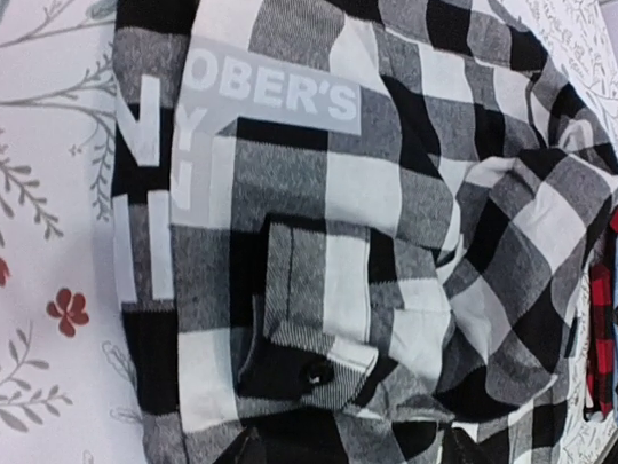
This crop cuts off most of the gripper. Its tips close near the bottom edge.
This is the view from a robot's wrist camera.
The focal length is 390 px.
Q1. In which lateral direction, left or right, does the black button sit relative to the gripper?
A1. Left.

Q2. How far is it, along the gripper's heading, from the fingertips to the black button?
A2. 3.9 centimetres.

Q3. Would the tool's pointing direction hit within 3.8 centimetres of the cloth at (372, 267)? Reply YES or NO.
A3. YES.

